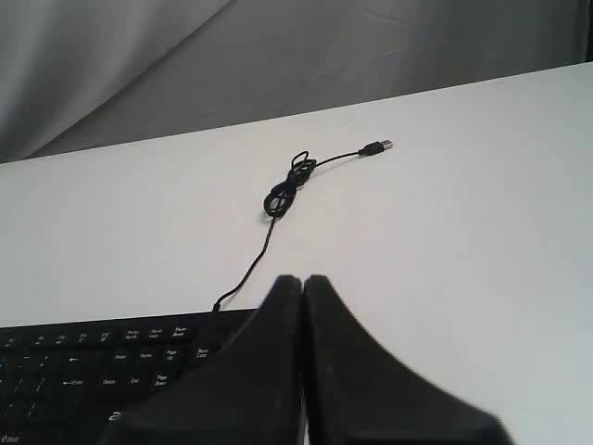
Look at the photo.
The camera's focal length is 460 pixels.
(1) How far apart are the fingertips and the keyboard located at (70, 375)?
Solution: 26.6 centimeters.
